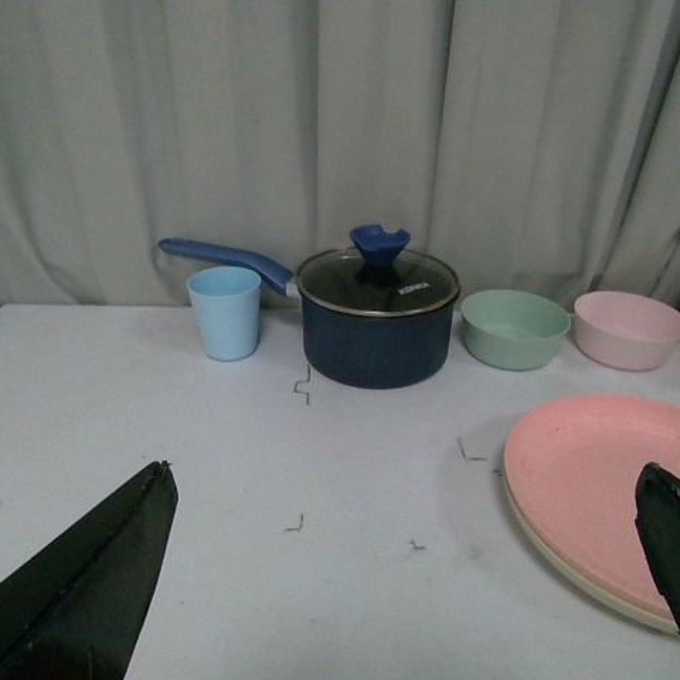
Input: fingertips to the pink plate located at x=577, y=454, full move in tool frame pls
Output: Go 19.0 centimeters right, 24.6 centimeters down and 28.9 centimeters forward.
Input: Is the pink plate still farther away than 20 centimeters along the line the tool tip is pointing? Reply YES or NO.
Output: YES
